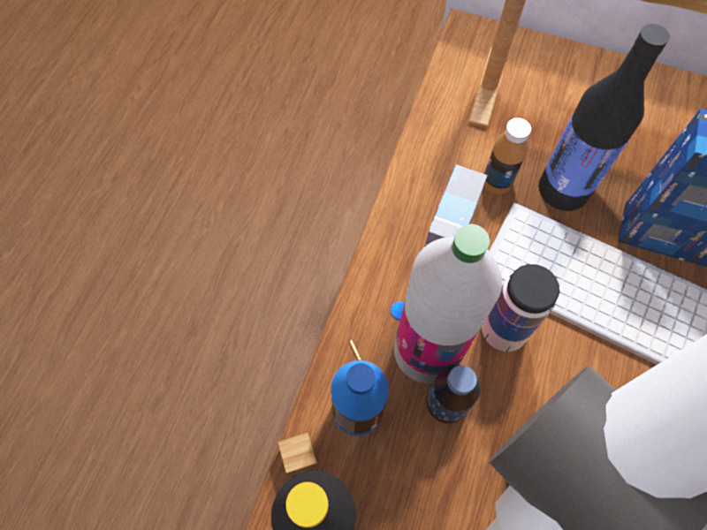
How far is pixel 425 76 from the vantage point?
3.348 ft

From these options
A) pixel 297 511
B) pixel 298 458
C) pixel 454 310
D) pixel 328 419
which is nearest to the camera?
pixel 297 511

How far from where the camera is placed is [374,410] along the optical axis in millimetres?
677

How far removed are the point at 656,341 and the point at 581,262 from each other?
5.42 inches

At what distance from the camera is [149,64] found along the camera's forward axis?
6.647 ft

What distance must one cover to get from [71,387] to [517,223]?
3.991 ft

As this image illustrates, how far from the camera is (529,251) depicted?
2.860 ft

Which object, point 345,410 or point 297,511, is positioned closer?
point 297,511

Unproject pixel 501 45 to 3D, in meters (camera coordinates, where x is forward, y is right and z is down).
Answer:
(0.909, 0.213, -0.316)

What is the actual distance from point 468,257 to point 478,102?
1.694ft

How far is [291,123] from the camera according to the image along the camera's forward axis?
1.934 metres

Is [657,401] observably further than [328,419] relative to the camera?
No

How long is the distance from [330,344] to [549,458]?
1.418 feet

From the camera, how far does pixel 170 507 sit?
145.9 centimetres

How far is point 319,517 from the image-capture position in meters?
0.454

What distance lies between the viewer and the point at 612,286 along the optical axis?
847mm

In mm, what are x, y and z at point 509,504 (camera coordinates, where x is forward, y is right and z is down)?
(468, 116, 178)
